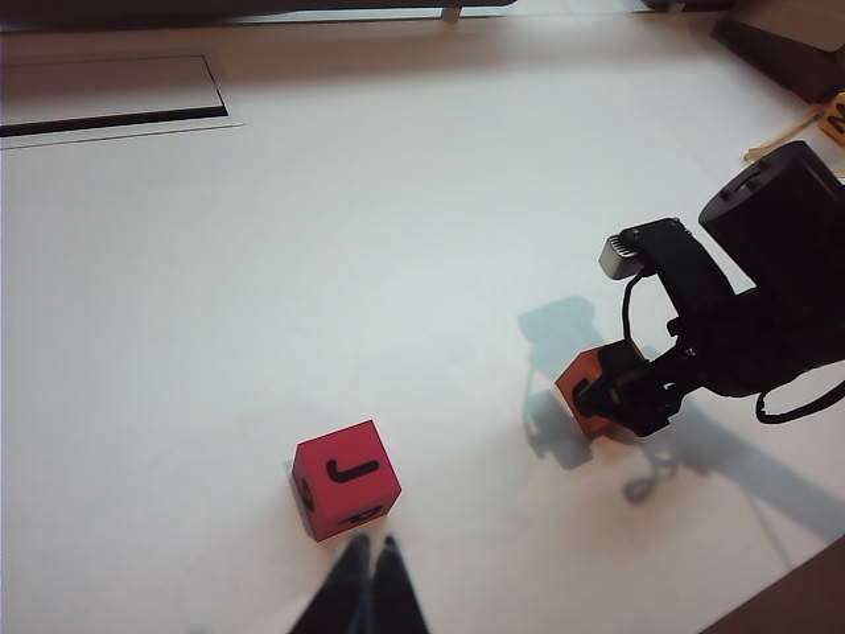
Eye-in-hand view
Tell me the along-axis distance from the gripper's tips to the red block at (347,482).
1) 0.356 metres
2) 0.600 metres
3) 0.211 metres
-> 3
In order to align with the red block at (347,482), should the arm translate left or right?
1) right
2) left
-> 2
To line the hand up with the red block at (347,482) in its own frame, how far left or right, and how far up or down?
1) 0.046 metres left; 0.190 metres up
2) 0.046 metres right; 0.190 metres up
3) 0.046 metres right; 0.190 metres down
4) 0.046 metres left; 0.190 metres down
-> 4
